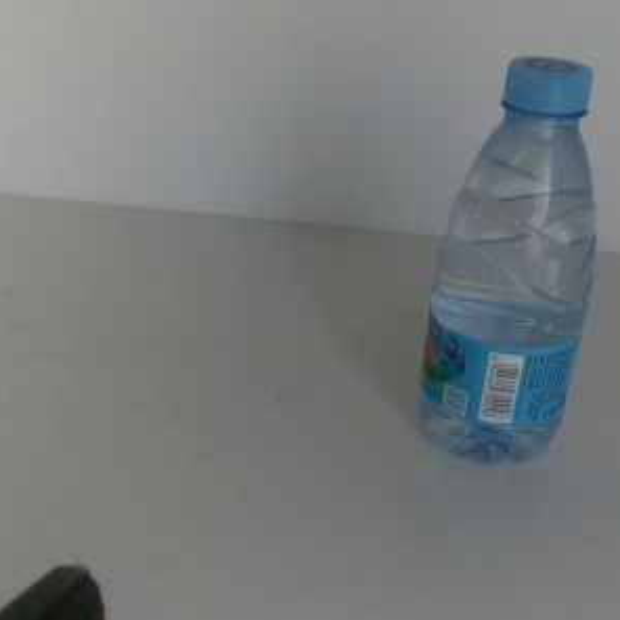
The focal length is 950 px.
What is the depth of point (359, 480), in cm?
40.4
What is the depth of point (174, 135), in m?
0.609
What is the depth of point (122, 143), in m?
0.614
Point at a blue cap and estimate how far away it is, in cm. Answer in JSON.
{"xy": [545, 80], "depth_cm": 34.5}
